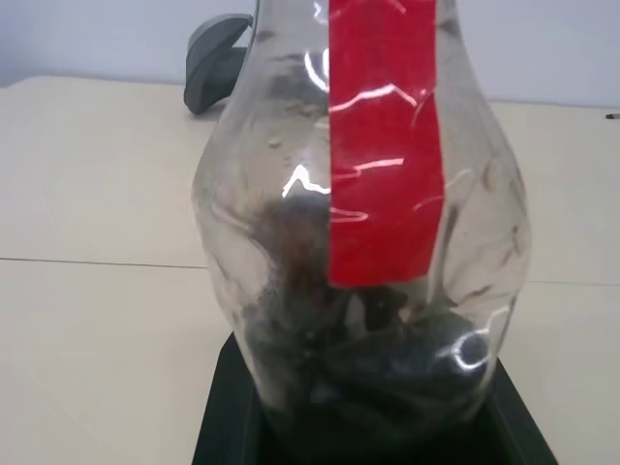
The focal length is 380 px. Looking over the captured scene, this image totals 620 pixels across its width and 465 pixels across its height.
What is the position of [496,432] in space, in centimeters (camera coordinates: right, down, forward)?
(2.9, 3.1, 5.9)

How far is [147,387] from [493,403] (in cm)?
14.2

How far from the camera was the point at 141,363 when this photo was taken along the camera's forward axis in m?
0.169

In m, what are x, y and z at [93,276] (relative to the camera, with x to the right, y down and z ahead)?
(-0.122, 0.024, 0.215)

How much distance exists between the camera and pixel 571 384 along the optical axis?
17.1 cm

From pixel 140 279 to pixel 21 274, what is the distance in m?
0.067

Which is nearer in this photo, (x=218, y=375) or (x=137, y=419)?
(x=218, y=375)

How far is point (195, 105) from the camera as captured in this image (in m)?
0.401

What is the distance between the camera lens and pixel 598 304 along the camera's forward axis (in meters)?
0.215

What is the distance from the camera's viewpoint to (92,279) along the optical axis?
0.212 m

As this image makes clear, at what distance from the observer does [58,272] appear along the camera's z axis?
0.215m

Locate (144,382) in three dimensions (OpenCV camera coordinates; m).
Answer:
(-0.070, 0.063, 0.161)

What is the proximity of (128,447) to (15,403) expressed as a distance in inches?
2.06

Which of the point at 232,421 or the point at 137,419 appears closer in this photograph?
the point at 232,421

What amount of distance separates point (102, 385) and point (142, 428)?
0.029 m

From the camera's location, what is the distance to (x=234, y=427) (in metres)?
0.057

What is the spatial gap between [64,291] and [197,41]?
28.3 cm

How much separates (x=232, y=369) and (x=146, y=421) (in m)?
0.104

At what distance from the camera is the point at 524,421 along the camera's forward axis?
0.202 feet

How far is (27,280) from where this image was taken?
0.209 meters
